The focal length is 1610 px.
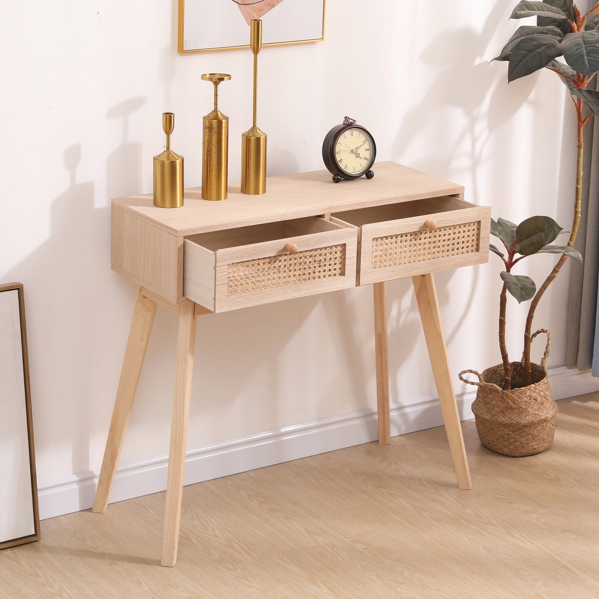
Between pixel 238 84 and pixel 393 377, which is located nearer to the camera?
pixel 238 84

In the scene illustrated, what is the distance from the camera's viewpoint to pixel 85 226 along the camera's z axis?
3784 mm

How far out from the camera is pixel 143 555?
3.77 m

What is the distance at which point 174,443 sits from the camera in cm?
360

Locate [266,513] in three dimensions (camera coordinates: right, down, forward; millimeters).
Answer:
(-84, 550, 4130)

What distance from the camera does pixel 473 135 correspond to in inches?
185

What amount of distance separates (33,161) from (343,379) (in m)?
1.46

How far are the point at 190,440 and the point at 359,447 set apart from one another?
67 centimetres

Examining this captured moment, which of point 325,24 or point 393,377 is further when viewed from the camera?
point 393,377

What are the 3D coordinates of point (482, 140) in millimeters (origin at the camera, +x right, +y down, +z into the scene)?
(541, -469, 4749)

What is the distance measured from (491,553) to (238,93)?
1285mm

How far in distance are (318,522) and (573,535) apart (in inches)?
25.0

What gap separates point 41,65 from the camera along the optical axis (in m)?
3.50

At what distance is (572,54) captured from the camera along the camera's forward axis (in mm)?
3912

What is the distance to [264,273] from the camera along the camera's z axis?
3413 millimetres

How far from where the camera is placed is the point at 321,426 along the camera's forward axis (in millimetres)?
4709

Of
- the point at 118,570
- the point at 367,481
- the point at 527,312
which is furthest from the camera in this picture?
the point at 527,312

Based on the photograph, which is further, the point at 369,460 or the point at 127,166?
the point at 369,460

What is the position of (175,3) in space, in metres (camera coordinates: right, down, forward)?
(-0.29, -0.68, 3.71)

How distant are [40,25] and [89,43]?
0.51ft

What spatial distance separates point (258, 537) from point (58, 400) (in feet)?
1.95

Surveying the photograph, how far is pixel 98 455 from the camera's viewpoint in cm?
411

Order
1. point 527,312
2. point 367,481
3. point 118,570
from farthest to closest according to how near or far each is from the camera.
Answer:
1. point 527,312
2. point 367,481
3. point 118,570
